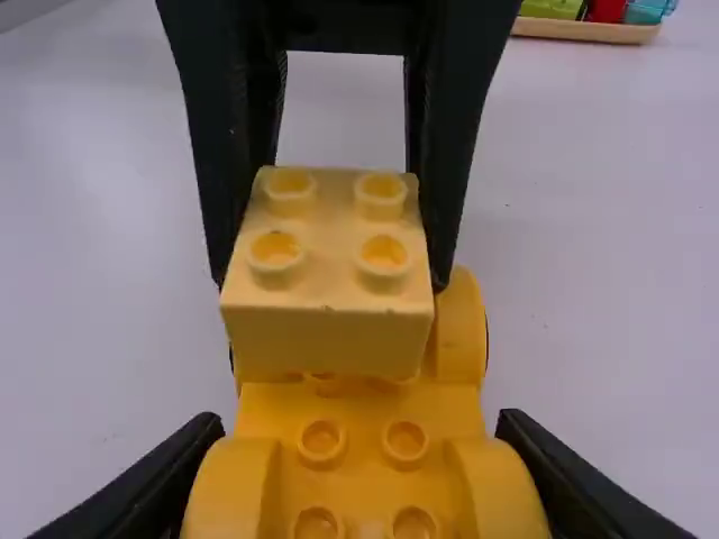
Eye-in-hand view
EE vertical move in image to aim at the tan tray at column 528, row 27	Up
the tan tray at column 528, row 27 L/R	Right
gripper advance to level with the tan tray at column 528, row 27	33.1 centimetres
